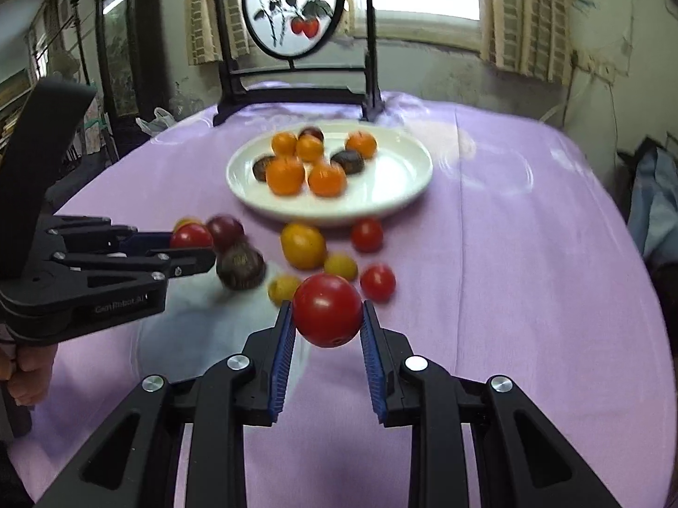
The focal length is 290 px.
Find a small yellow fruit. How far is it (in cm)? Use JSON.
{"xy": [338, 264], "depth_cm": 23.4}
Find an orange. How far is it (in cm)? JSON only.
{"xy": [286, 174], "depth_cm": 31.3}
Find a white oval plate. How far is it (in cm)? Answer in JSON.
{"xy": [400, 170], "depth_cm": 36.4}
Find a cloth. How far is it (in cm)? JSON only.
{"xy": [516, 263], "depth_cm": 23.6}
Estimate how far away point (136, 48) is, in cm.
103.8
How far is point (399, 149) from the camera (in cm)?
38.9
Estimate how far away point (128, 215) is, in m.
0.34
